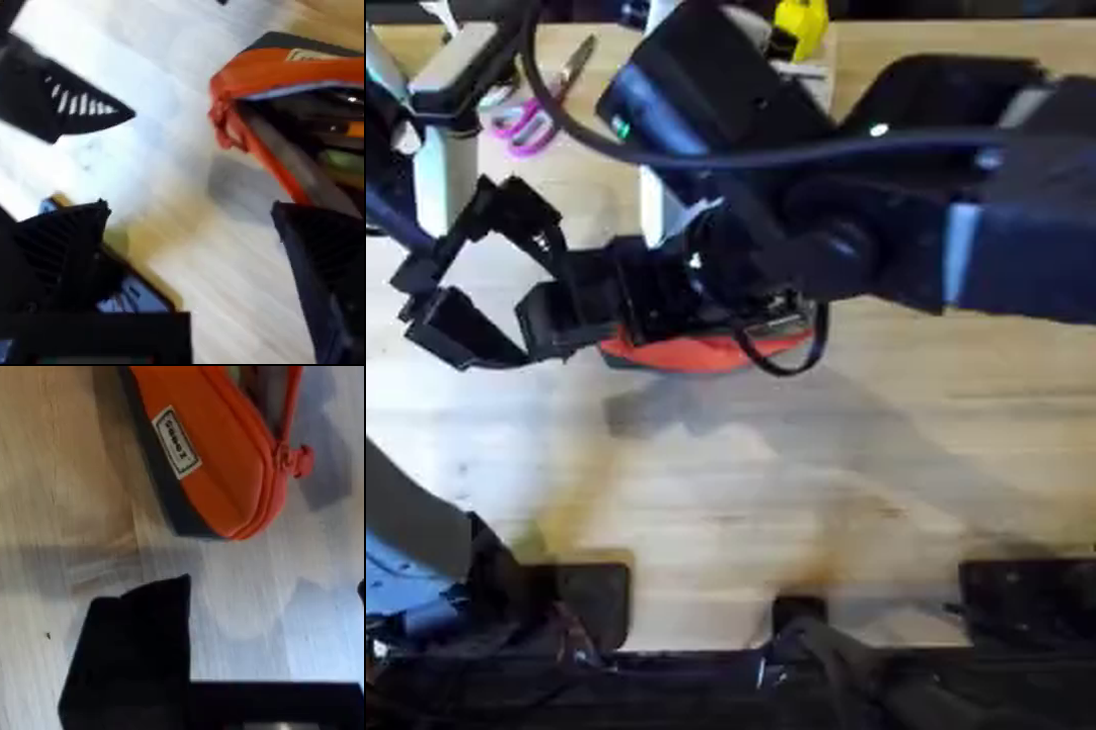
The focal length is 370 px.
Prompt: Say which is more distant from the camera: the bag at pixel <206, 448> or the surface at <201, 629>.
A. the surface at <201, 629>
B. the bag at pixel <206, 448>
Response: A.

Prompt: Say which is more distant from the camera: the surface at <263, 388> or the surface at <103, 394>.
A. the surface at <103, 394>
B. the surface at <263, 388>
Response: A.

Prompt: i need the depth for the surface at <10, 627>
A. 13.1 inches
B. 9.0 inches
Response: B.

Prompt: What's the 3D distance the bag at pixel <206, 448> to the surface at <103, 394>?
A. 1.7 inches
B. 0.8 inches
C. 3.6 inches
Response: C.

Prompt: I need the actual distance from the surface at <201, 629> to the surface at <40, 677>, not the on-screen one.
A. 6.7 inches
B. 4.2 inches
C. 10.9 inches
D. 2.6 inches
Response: B.

